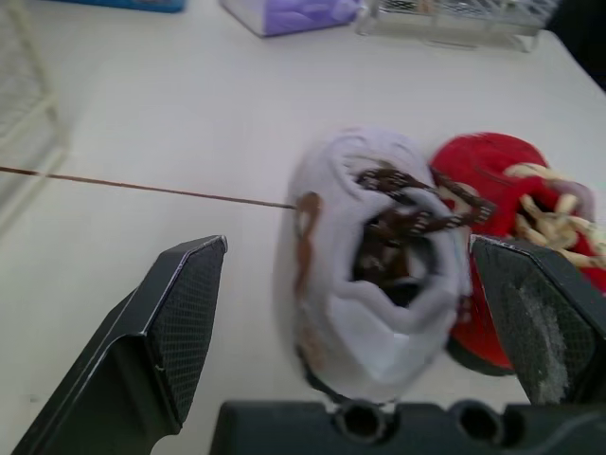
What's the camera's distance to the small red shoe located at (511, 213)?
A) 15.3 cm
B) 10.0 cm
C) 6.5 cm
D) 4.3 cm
A
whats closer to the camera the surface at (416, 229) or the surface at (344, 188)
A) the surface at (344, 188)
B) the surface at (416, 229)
B
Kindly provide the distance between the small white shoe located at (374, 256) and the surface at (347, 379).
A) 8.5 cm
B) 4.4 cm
B
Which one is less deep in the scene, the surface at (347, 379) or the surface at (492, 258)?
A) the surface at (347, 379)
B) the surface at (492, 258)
B
